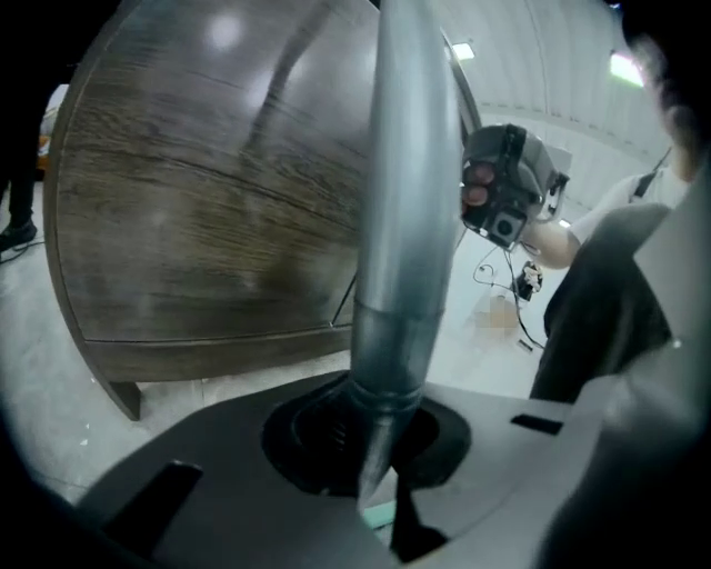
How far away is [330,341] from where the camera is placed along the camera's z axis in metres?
0.353

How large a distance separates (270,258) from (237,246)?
0.042 m

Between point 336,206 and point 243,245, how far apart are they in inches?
4.78

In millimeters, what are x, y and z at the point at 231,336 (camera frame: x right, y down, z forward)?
(-189, 75, 198)

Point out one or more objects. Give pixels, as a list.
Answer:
- grey pole (406,223)

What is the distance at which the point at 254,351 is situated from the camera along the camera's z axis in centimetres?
23.6

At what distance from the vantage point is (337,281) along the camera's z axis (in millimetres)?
280

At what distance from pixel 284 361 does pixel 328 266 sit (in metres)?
0.209

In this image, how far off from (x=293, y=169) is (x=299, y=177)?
0.010 m

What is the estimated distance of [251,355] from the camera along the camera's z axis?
0.233m

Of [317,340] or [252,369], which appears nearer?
[252,369]

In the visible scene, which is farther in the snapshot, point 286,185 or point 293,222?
point 293,222

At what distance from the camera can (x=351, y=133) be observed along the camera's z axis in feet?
0.523

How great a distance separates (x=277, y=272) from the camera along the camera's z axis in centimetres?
20.3

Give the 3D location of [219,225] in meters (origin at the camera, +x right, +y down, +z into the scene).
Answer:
(-0.144, -0.059, 0.131)

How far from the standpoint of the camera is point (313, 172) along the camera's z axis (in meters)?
0.163

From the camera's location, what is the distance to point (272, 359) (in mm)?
267

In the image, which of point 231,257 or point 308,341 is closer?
point 231,257
